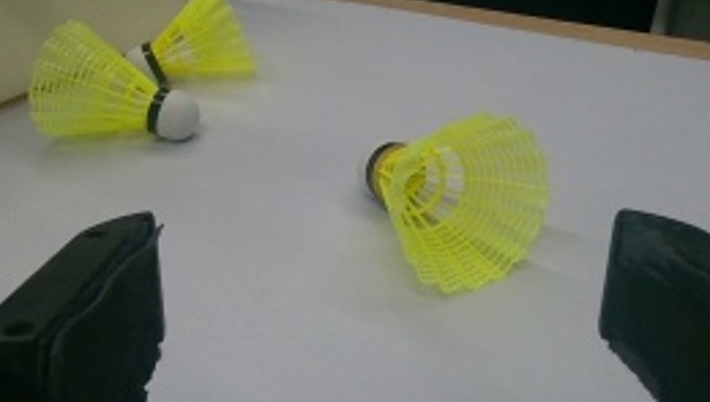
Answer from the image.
Question: From the camera, how far is the spot at x=593, y=173, in cm?
Answer: 29

Question: How far does the camera sit from the spot at x=53, y=400, in cm?
Answer: 6

Question: Report the depth value at the spot at x=154, y=329. (in cm)
Answer: 9

